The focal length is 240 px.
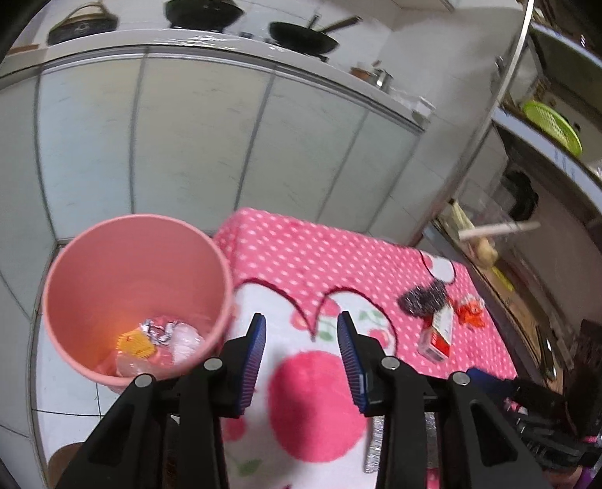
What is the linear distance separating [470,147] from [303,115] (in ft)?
1.747

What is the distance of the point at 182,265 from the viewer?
29.9cm

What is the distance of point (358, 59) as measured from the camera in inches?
43.35

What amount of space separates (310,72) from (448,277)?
706 mm

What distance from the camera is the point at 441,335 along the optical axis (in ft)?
0.881

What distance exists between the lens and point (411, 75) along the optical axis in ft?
3.130

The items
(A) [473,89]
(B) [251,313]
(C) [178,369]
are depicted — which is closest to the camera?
(C) [178,369]

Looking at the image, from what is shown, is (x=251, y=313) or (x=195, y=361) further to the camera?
(x=251, y=313)

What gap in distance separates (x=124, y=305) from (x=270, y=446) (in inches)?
12.14

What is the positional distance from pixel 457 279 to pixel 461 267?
0.187 ft

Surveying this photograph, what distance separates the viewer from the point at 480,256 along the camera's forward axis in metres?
0.496

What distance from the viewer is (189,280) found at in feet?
1.003

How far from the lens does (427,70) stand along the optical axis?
865mm

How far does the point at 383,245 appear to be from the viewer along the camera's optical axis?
41.0 cm

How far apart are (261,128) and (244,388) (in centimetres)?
77.9

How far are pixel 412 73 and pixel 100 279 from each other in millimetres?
1481

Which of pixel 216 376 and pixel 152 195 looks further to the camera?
pixel 152 195

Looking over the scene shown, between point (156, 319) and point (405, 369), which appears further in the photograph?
point (156, 319)

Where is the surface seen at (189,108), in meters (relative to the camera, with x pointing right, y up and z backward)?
(-0.325, 0.402, -0.567)

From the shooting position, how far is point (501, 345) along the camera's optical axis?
0.321 metres

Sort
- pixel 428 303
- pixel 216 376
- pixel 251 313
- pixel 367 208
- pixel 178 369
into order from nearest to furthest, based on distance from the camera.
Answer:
pixel 216 376 < pixel 178 369 < pixel 251 313 < pixel 428 303 < pixel 367 208

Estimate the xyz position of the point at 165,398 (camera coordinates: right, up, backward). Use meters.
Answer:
(-0.046, -0.050, -0.058)

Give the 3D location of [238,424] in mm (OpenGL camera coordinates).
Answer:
(-48, -134, -139)
